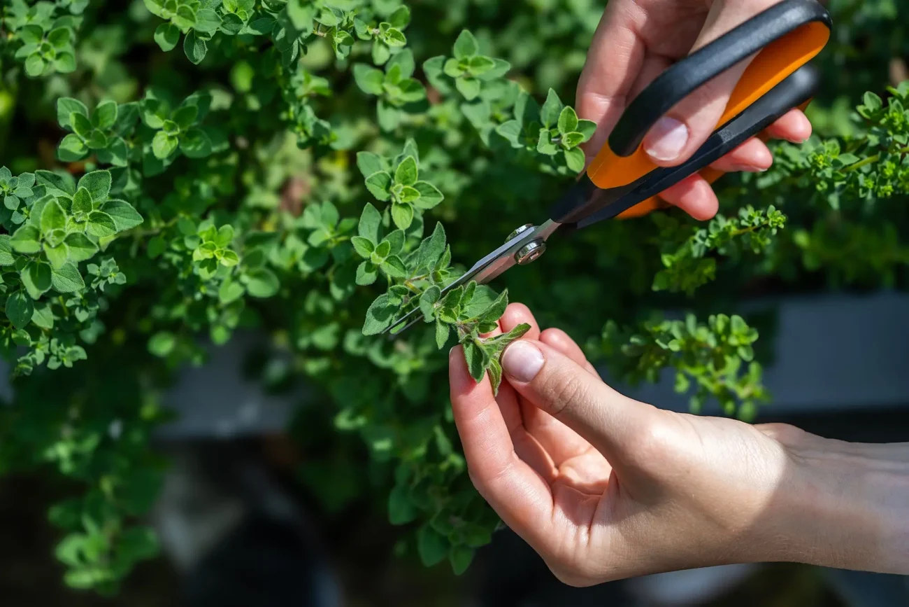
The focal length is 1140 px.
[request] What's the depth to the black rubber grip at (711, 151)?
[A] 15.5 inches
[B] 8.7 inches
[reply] A
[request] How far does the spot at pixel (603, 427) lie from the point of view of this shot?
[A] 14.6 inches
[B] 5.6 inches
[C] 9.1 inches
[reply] A
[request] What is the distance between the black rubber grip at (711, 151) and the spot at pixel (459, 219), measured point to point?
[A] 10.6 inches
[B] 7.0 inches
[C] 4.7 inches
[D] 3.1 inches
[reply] C
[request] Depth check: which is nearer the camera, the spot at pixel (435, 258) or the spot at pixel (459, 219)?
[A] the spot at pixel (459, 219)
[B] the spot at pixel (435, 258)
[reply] B
